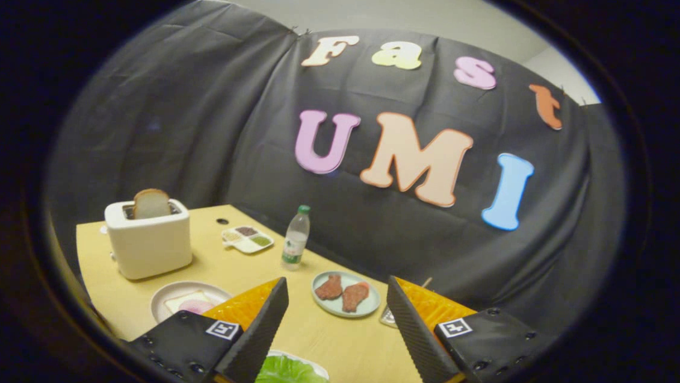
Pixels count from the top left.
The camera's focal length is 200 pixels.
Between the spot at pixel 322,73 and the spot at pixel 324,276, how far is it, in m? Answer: Somewhere around 0.93 m.
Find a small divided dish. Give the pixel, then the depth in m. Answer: 248,238, 0.62 m
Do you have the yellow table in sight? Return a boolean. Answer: True
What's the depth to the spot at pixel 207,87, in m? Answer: 0.66 m from the camera.
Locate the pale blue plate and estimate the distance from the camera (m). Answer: 367,308, 0.45 m
